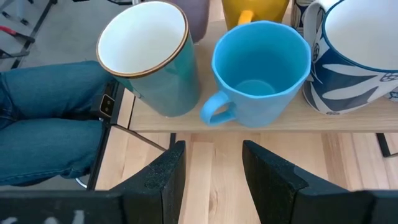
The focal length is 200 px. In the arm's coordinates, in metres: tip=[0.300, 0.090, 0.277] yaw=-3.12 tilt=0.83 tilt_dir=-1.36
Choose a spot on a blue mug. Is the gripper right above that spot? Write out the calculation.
Blue mug: at (261, 69)
Where the gripper would land: (236, 192)
Error right in the image ≈ 0.049 m
Error up in the image ≈ 0.137 m
Image right, in the arm's axes = (cos(yaw), sin(yaw)) = (cos(-3.12), sin(-3.12)) = (-1.000, -0.022)
Image up, in the arm's axes = (-sin(yaw), cos(yaw)) = (0.022, -1.000)
Move = error right × image right + error up × image up = 0.049 × (-1.000, -0.022) + 0.137 × (0.022, -1.000) = (-0.046, -0.138) m
Goal = tip + move = (0.300, 0.090) + (-0.046, -0.138) = (0.254, -0.048) m
Length of the move = √((-0.046)² + (-0.138)²) = 0.145 m
Lined up (within 0.02 m)? 0.145 ≥ 0.02, so no
